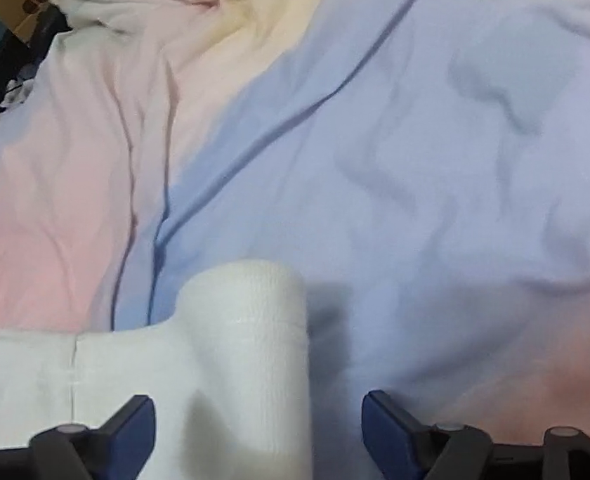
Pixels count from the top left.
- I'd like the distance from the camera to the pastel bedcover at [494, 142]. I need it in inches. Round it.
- 7 inches.
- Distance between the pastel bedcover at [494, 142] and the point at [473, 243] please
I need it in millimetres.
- 43 millimetres.
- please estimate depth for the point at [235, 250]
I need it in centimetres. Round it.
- 24 centimetres.
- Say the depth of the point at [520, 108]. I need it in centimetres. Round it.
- 18 centimetres.
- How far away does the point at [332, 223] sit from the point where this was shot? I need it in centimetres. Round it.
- 21 centimetres.
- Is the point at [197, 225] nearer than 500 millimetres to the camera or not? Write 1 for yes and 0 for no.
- 1
